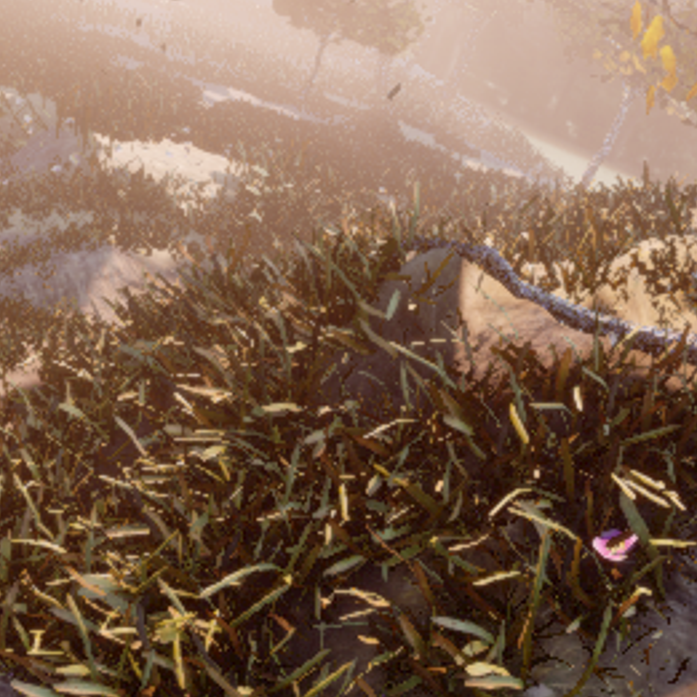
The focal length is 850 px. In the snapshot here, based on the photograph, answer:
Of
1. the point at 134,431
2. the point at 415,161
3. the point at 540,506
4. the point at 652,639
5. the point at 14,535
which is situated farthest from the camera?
the point at 415,161

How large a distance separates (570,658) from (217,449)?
3704mm

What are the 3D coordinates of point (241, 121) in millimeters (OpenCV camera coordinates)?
(-3660, -7752, 30077)

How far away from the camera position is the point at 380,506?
722 cm

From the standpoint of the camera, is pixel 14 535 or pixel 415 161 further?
pixel 415 161

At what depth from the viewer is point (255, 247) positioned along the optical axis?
19.6 metres

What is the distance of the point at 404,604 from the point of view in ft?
23.0

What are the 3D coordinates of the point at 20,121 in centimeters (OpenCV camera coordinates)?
(-828, -568, 2209)

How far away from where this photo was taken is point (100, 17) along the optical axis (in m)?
43.9

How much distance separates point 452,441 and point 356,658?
83.3 inches

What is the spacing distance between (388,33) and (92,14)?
16.1 metres

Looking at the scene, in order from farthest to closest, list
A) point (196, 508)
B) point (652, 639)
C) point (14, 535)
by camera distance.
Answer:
point (14, 535) > point (196, 508) > point (652, 639)

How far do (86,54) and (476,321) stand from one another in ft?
89.8

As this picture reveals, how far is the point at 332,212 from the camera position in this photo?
72.2ft

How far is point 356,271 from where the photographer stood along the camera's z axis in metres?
8.49

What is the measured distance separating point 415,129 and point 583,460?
43215 millimetres

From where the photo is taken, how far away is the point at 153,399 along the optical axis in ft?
32.9

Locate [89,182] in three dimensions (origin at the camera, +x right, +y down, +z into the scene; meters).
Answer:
(-5.73, -3.63, 19.30)

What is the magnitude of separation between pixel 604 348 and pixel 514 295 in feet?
3.41

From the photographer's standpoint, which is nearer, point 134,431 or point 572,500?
point 572,500

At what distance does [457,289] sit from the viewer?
8.42m

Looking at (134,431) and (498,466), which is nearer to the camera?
(498,466)

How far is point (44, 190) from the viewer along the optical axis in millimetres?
18732
